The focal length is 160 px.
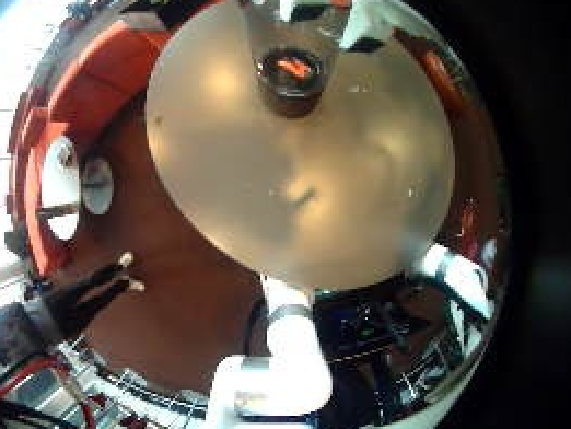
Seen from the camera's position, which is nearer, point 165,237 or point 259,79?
point 259,79

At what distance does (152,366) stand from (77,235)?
2261 mm

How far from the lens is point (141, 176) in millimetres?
939

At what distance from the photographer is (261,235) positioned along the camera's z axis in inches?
13.21

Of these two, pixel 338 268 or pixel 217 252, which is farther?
pixel 217 252

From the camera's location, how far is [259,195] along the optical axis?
32.4 centimetres

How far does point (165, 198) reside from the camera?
996mm

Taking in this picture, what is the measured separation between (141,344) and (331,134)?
9.115ft

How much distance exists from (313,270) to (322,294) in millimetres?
142

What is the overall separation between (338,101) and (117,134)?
1.69m

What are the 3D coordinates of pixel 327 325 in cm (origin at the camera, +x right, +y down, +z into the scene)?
(15.5, 33.5, 47.0)

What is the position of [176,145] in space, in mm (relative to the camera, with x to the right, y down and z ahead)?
(-223, -159, 287)

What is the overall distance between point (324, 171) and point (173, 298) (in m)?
1.55

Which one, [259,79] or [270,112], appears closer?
[259,79]

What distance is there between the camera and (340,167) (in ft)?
1.10

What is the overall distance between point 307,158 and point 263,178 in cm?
9.4

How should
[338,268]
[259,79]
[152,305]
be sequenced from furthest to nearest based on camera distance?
[152,305]
[338,268]
[259,79]

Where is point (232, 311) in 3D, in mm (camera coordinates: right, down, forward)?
(-390, 833, 1204)

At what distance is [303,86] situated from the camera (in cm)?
20.7

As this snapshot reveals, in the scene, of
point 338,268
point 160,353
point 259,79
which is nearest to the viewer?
point 259,79

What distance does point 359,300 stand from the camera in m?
0.45

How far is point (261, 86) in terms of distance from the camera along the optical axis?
9.58 inches

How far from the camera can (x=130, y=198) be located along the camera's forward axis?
943mm
